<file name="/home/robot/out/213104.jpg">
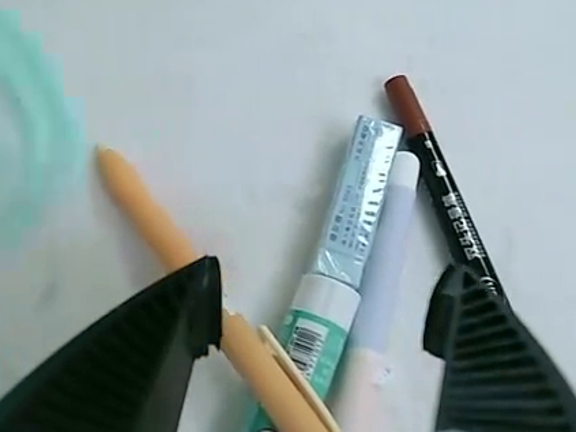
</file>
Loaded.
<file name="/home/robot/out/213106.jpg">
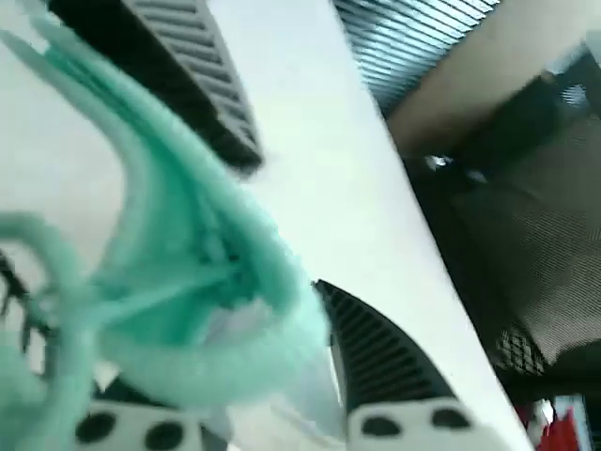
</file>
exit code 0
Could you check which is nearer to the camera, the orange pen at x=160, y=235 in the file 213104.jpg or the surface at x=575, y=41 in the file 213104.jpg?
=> the orange pen at x=160, y=235 in the file 213104.jpg
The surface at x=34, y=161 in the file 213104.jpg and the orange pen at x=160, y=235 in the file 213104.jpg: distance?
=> 2.1 inches
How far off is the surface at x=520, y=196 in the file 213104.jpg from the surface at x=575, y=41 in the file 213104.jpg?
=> 3.0 inches
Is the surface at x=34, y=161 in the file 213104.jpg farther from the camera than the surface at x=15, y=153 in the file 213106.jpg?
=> no
